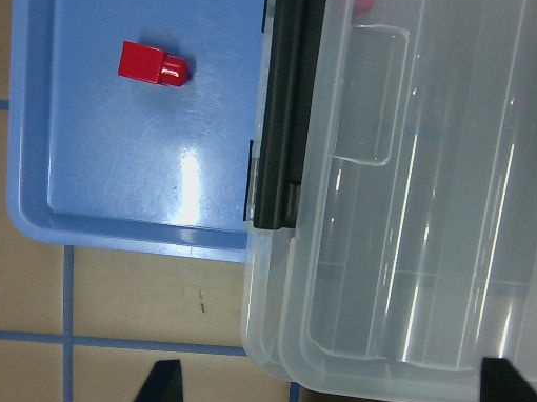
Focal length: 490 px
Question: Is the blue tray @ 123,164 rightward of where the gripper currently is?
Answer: no

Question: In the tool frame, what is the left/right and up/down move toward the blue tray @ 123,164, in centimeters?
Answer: left 18.2 centimeters and up 4.7 centimeters

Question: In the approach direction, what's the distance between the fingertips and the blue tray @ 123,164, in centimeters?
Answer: about 32.4 centimeters

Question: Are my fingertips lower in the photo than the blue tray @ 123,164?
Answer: yes

